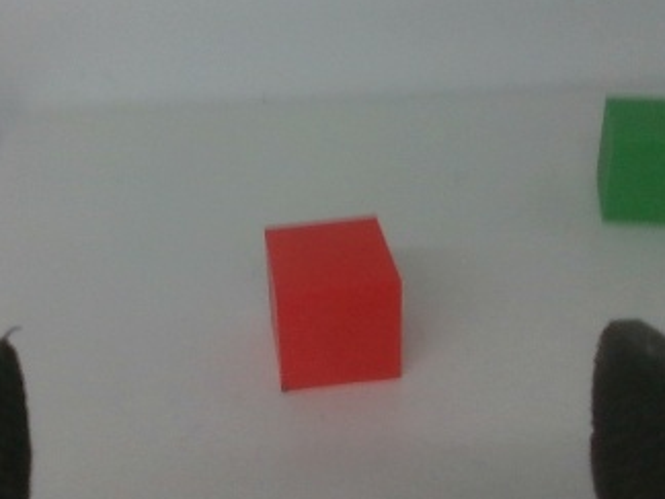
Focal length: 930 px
**Question:** I'm curious how wide the red cube near column 333, row 300 is.
**Answer:** About 5.3 centimetres, judging by the image.

**Question:** So how far away from us is the green cube near column 659, row 161 in this picture?
**Answer:** I'd say 45.9 centimetres.

**Question:** distance camera the red cube near column 333, row 300
**Answer:** Estimated at 36.4 centimetres.

**Question:** Find the real distance, not the image one, between the green cube near column 659, row 161 and the red cube near column 333, row 300.
**Answer:** Around 19.9 centimetres, point to point.

